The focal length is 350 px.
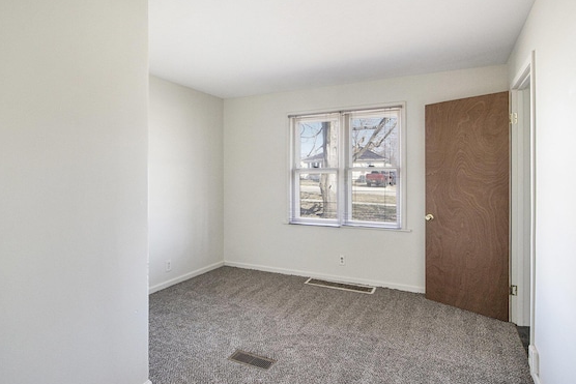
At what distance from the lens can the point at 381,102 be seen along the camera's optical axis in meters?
4.01

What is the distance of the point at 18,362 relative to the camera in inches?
60.1

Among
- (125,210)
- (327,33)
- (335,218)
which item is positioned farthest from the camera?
(335,218)

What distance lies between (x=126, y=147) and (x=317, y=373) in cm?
189

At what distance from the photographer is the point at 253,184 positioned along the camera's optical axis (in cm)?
485

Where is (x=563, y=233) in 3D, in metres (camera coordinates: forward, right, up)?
(1.68, 1.36, -0.20)

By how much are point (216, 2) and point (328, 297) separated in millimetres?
2957

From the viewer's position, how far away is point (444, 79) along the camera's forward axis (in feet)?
12.1

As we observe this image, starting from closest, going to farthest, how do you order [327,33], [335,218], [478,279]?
[327,33] → [478,279] → [335,218]

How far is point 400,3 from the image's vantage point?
2254 mm

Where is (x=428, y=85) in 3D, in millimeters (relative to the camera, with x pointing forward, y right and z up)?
(3777, 1552, 1179)

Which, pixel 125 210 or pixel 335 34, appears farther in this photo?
pixel 335 34

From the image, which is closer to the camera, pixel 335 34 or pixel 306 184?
pixel 335 34

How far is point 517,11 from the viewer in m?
2.34

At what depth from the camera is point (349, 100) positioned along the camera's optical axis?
4.20 metres

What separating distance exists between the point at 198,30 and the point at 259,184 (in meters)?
2.43

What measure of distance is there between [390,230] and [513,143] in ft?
5.11

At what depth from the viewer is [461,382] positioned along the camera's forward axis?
2.19m

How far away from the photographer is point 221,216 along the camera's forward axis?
16.5ft

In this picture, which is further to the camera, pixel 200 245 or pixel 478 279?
pixel 200 245

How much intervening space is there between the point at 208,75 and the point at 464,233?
3.16m

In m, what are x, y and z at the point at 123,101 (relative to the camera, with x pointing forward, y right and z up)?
(1.99, -0.94, 0.52)

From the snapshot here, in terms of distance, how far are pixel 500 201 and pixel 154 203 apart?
3.56 m
